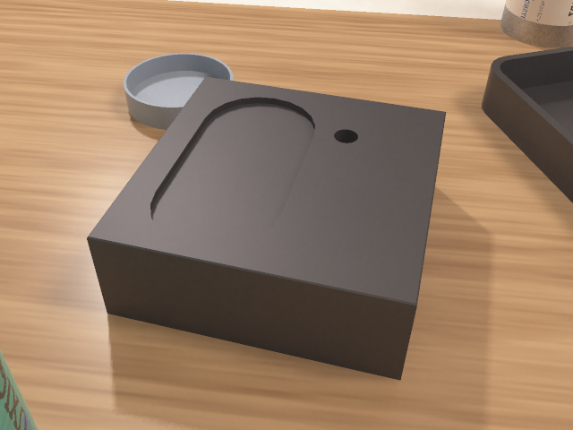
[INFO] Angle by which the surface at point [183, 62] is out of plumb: 1°
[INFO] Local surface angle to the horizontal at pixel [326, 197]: 0°
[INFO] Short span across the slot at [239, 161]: 4.7cm
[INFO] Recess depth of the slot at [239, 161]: 0.3cm
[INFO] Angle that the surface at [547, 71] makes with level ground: 90°
